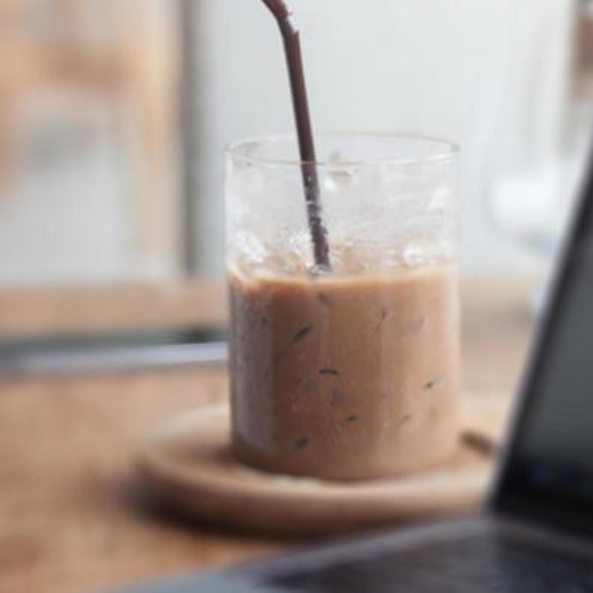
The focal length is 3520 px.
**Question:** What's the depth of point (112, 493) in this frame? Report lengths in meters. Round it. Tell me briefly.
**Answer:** The depth is 1.3m.

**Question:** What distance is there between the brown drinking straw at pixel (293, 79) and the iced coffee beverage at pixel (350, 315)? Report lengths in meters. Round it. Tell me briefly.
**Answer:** ~0.1m

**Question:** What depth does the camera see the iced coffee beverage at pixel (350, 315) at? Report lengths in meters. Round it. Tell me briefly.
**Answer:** I'd say 1.2m.

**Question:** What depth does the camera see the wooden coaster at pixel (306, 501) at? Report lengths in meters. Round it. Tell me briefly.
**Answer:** Depth: 1.2m.

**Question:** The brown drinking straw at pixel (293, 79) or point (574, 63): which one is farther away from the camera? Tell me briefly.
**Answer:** That's point (574, 63).

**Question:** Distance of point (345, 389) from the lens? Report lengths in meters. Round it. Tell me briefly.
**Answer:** Maybe 1.2m.

